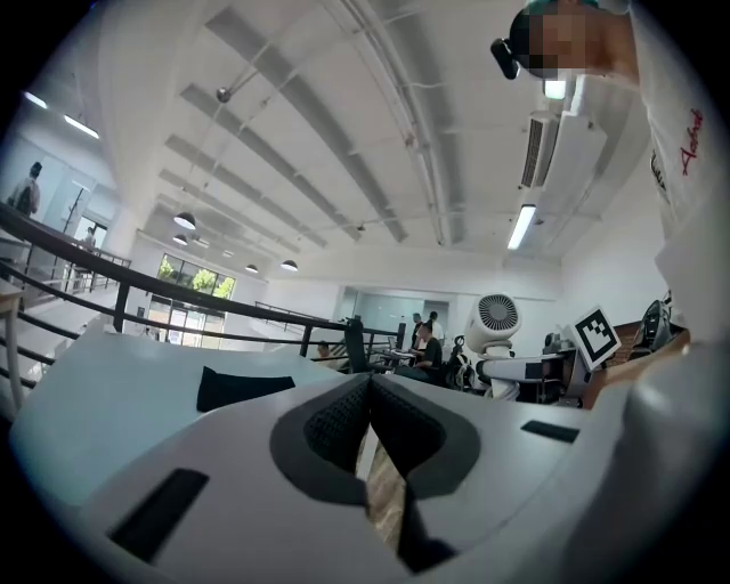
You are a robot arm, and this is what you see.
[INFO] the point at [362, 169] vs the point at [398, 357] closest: The point at [398, 357]
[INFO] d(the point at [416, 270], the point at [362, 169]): 9.5 feet
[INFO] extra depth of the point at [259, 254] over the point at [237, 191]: 10.6 feet
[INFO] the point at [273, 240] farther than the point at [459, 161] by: 11.9 feet
